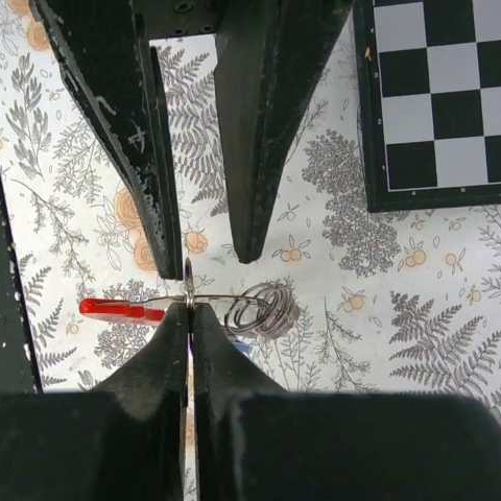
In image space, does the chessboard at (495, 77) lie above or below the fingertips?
above
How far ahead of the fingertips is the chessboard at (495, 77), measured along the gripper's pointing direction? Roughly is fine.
23 centimetres
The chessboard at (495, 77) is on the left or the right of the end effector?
right
